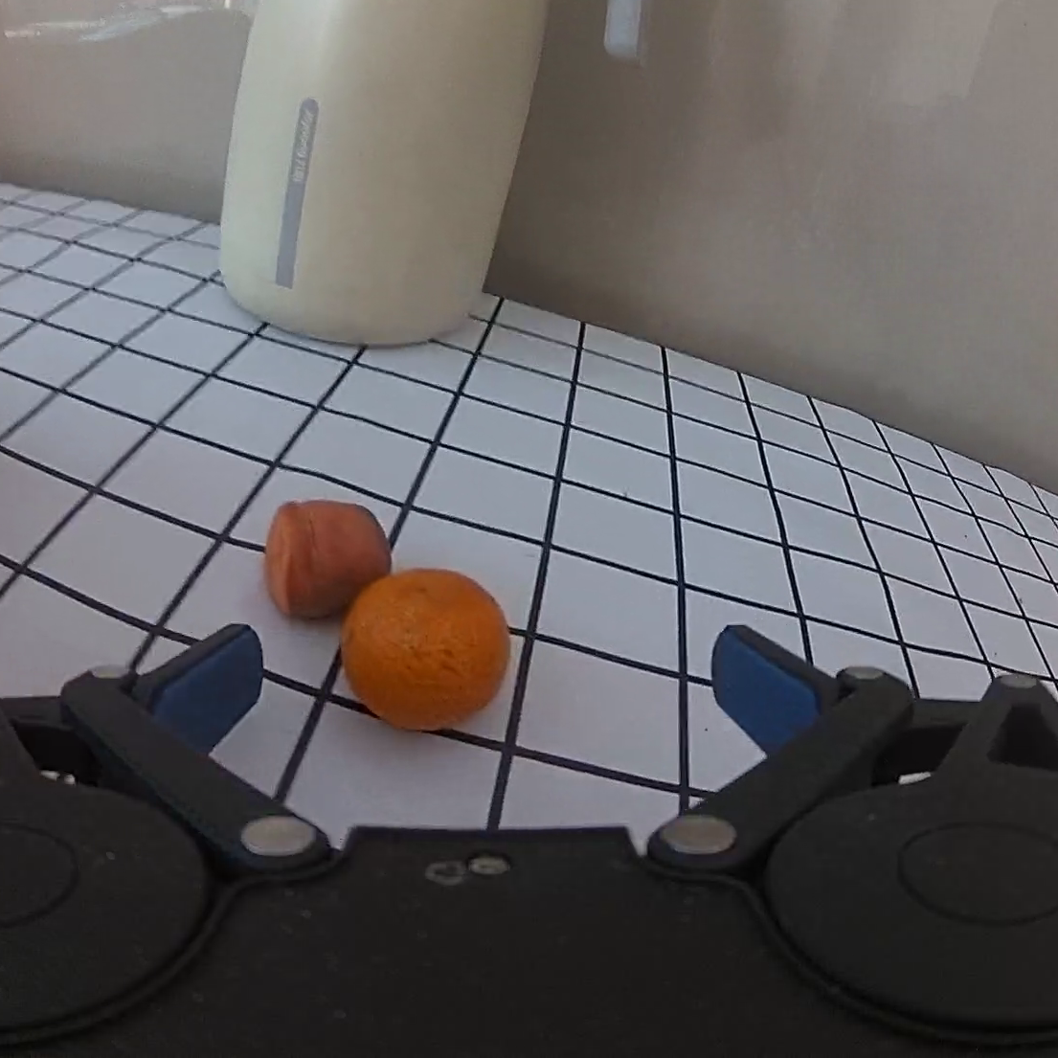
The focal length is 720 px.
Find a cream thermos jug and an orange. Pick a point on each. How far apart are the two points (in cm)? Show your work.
Cream thermos jug: at (399, 22), depth ≈ 23.1 cm
Orange: at (425, 641), depth ≈ 14.8 cm
Offset in the image plane ≈ 20.4 cm
Depth offset = 23.1 - 14.8 = 8.3 cm
Straight-line distance = sqrt(offset in the image plane^2 + depth offset^2) = sqrt(20.4^2 + 8.3^2) = 22.0 cm
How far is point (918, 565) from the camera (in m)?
0.275
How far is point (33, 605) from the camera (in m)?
0.159
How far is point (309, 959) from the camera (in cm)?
4.2
